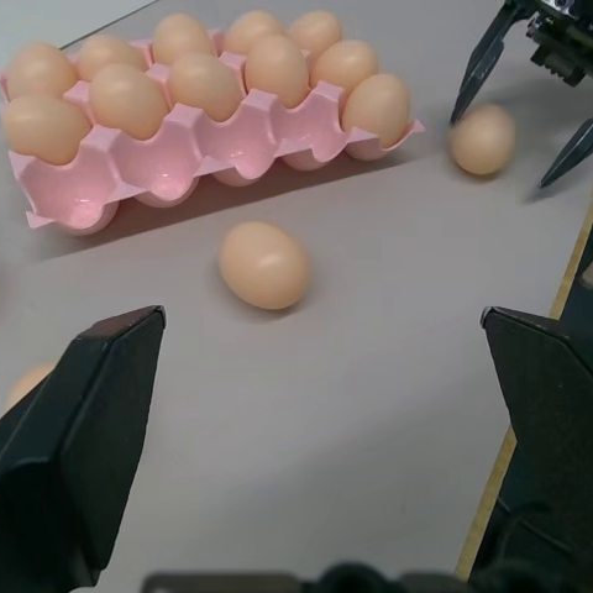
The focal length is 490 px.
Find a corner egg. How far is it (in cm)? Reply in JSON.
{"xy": [276, 68], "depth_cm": 28.1}
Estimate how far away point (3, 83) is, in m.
0.279
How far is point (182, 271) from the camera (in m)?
0.245
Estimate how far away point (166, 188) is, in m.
0.255
